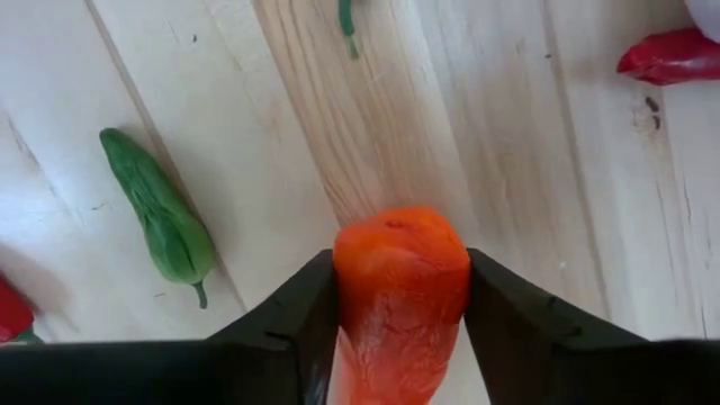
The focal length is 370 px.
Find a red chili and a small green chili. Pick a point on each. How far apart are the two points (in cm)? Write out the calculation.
Red chili: pixel (673, 55), depth ≈ 9.3 cm
Small green chili: pixel (158, 219), depth ≈ 11.4 cm
Difference across the image ≈ 15.0 cm
Depth difference = 11.4 − 9.3 = 2.1 cm
Straight-line distance = √(difference across the image² + depth difference²) = √(15.0² + 2.1²) = 15.1 cm
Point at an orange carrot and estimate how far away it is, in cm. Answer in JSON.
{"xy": [401, 295], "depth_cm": 8.7}
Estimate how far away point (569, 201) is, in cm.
11.7
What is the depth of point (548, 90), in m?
0.11
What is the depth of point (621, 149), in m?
0.11
